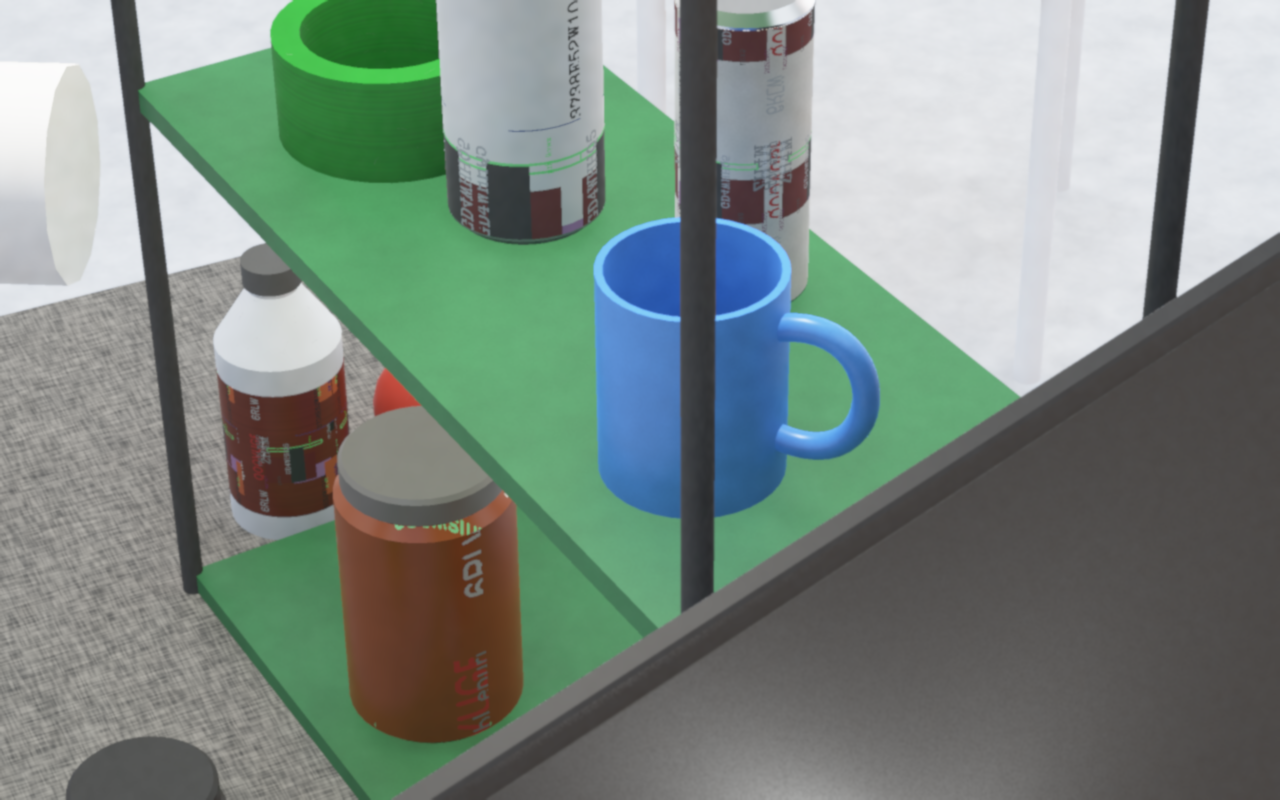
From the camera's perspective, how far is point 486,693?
1367 mm

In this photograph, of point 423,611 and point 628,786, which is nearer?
point 628,786

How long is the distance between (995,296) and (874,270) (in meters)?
0.133

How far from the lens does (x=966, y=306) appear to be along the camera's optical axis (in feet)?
10.057

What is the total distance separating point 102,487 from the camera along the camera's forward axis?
1566 mm

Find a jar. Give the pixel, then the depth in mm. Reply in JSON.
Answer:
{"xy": [426, 582], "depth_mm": 1318}

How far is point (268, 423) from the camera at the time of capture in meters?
1.485

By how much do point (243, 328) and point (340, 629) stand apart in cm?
15.8

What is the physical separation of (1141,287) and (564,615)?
174.3cm

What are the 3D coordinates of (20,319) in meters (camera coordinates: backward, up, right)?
(-1.701, 0.046, -0.356)

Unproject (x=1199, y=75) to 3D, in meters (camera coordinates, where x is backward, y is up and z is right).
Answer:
(-0.972, 0.107, 0.184)

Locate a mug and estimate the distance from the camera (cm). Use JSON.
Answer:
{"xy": [740, 369], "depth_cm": 103.0}

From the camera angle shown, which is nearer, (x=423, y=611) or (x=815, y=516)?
(x=815, y=516)

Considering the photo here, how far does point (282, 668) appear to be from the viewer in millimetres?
1426

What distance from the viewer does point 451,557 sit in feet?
4.307

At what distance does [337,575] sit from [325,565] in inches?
0.42

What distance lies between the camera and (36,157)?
1.107 metres

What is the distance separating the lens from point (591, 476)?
3.556 ft

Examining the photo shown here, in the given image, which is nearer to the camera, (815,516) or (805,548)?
(805,548)
